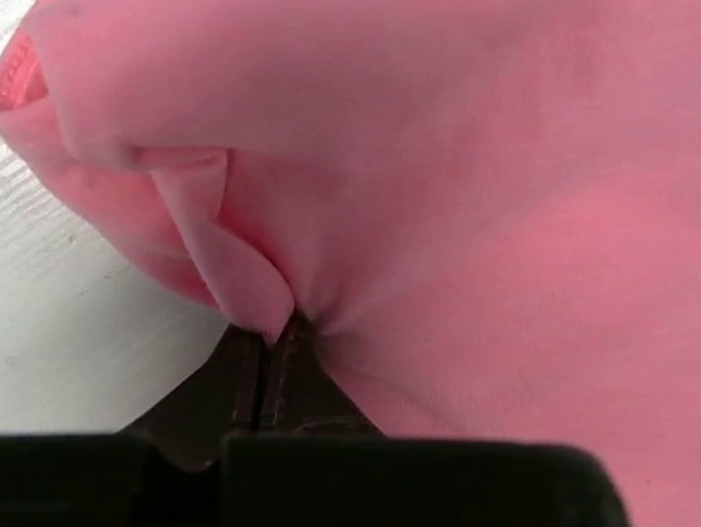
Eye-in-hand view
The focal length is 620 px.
### Is the camera more than 4 inches away from the spot at (638, 504)?
1: Yes
2: No
1

### Please compute the straight-line distance between the spot at (638, 504) and the spot at (38, 265).
1: 8.9 inches
2: 5.9 inches
3: 3.9 inches
2

### In three-dimensional space, how far apart are the spot at (98, 70) and the spot at (405, 374)?
1: 3.5 inches
2: 6.4 inches
1

### If you measured straight from the spot at (155, 249) to the spot at (617, 144) with a ruler, what would you get?
1: 3.9 inches
2: 2.5 inches
1

### What's the camera depth reading for the spot at (405, 374)?
1: 3.2 inches
2: 5.5 inches
2

### If I'm looking through this camera, how far away is the spot at (38, 265)?
1: 5.4 inches
2: 2.5 inches
1

